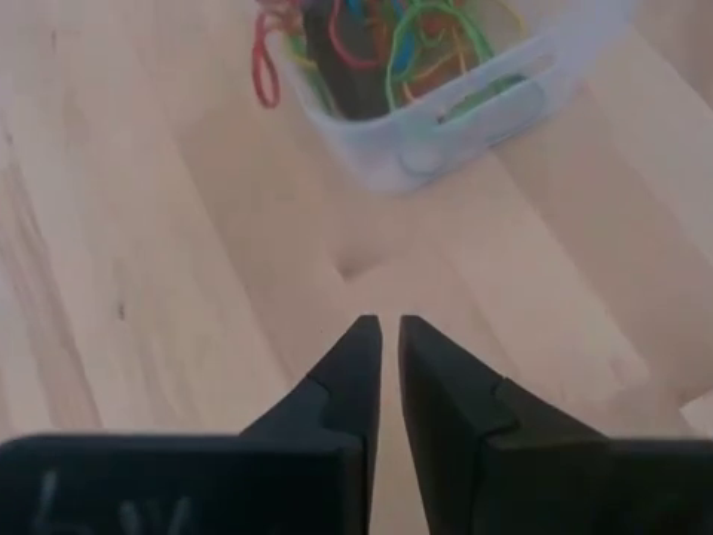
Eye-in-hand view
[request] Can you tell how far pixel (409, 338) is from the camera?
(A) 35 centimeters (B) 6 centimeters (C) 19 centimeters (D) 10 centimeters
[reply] D
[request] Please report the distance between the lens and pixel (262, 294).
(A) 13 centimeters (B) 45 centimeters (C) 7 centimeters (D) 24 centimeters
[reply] D
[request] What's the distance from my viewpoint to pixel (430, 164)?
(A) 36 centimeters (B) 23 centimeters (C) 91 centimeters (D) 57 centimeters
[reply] B
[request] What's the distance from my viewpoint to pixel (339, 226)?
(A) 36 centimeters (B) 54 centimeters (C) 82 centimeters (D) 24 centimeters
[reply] D
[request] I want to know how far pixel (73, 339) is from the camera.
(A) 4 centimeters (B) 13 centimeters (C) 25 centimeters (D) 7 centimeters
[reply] C
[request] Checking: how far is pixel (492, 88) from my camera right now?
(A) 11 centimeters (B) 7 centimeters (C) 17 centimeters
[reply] C
